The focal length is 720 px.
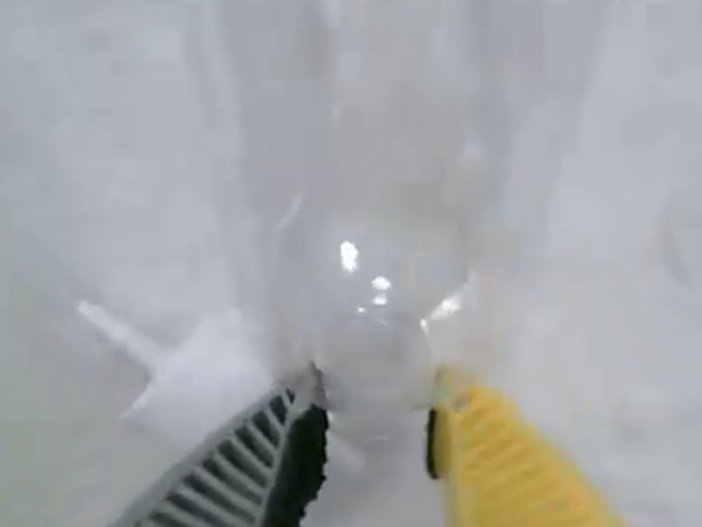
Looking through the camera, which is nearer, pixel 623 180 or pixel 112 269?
pixel 623 180

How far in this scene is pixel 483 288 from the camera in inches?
5.13

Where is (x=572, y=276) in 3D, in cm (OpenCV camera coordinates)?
(4.0, 0.2, 12.6)

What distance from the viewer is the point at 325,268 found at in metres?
0.14

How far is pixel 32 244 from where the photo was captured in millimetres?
145

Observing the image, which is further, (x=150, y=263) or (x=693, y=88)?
(x=150, y=263)

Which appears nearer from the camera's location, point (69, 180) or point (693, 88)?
point (693, 88)

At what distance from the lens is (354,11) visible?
0.394 feet

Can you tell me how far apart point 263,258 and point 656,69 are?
0.08 metres

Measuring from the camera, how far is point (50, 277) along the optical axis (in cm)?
14.6

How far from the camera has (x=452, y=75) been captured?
120 millimetres

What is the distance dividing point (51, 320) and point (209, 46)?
0.07 meters

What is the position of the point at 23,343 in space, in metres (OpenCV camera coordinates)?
(-0.067, 0.016, 0.152)

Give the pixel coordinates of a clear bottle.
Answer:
[376,220]

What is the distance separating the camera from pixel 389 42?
0.395ft

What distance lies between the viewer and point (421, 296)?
5.23 inches

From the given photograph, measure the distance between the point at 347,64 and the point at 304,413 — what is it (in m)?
0.06

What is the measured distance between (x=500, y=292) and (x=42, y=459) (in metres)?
0.11
